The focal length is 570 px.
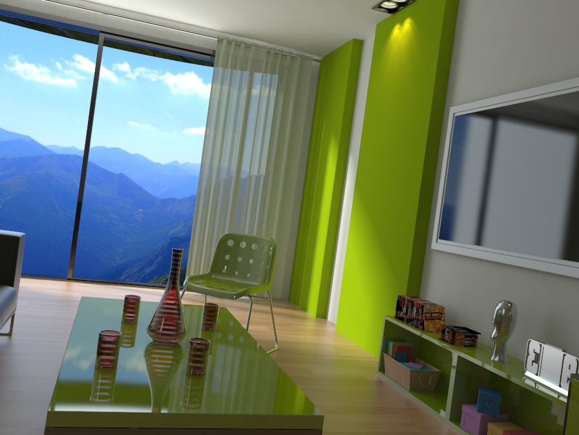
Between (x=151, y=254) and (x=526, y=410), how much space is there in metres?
9.90

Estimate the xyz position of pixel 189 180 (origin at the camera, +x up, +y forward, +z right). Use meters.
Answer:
(0.77, 11.84, -2.06)

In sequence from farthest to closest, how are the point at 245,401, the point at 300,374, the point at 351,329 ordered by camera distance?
the point at 351,329 → the point at 300,374 → the point at 245,401

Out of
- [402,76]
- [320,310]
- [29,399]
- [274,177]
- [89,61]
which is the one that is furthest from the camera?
[89,61]

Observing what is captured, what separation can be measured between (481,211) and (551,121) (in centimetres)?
66

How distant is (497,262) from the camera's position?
10.2 feet

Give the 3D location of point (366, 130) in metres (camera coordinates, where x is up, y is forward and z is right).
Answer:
(0.73, 4.76, 0.65)

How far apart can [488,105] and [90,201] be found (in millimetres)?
9595

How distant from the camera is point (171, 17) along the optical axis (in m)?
5.45

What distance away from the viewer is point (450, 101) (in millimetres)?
3759

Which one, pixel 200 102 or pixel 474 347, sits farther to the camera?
pixel 200 102

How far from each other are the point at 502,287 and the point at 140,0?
3.96 meters

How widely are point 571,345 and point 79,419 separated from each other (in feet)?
6.86

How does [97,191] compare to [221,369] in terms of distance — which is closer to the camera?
[221,369]

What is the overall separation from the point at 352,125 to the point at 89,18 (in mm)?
2712

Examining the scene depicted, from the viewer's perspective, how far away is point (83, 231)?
449 inches

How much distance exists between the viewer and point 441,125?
12.5ft

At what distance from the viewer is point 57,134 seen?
437 inches

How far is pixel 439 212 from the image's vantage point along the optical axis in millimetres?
3671

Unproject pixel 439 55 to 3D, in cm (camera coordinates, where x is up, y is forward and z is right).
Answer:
(108, 379, 101)

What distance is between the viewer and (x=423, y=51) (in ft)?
13.1

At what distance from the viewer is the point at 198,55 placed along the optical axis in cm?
581

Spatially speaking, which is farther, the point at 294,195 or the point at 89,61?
the point at 89,61
